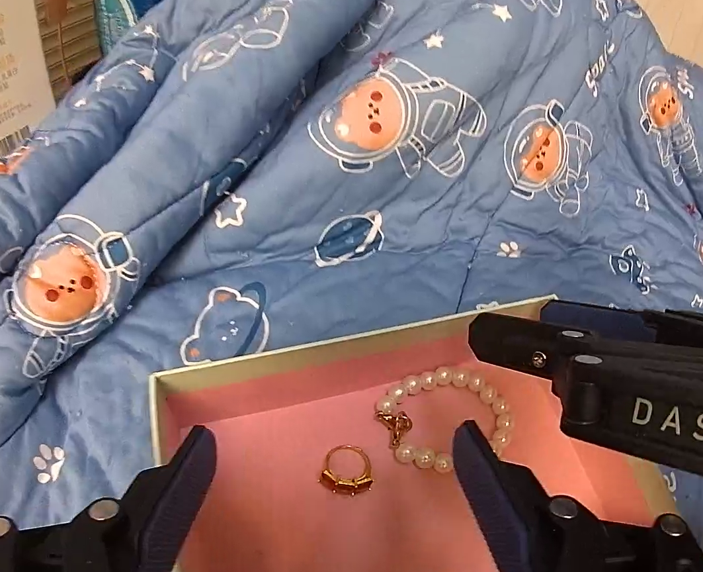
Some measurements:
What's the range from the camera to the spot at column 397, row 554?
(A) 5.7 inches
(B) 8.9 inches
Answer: A
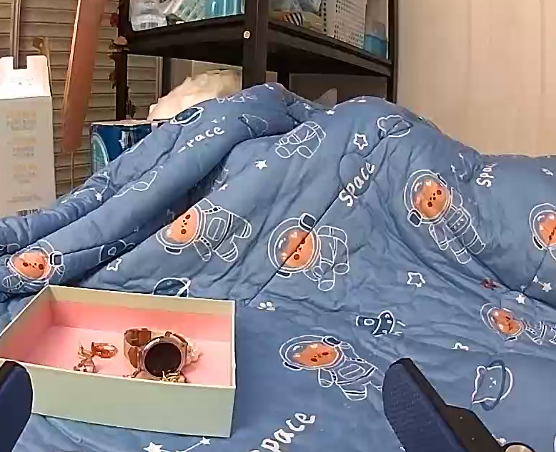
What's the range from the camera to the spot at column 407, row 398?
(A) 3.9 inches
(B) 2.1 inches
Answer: A
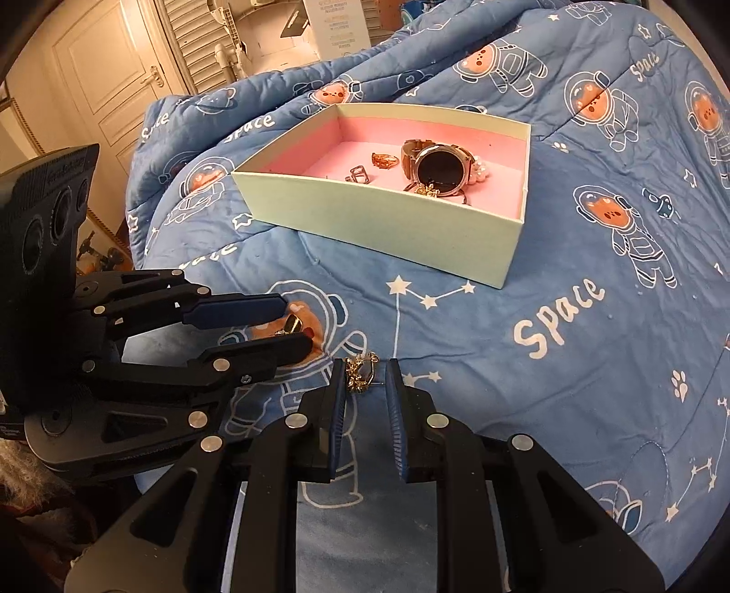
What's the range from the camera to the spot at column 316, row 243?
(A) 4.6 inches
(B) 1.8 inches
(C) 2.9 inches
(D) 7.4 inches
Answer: D
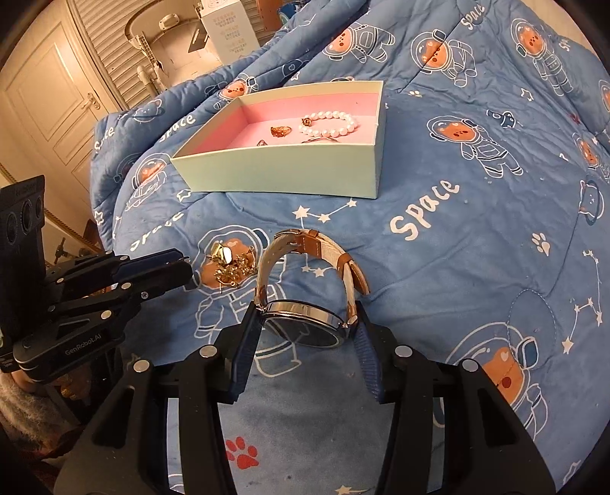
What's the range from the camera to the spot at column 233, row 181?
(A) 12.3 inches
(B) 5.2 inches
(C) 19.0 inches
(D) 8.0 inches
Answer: D
